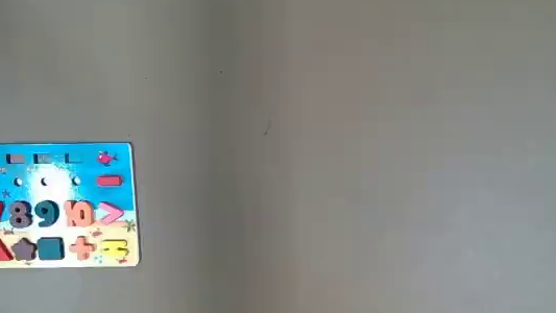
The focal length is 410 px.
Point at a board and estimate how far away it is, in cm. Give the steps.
Location: (49, 207)
Edges: (48, 143), (50, 266)
Size in the image = √((50 − 48)² + (266 − 143)²) = 123 px
Real size ≈ 18.0 cm
Depth = focal length × real size ÷ size in the image = 410 × 18.0 ÷ 123 = 60.0 cm
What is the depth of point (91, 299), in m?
0.601
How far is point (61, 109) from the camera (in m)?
0.560
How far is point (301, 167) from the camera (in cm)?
56.9
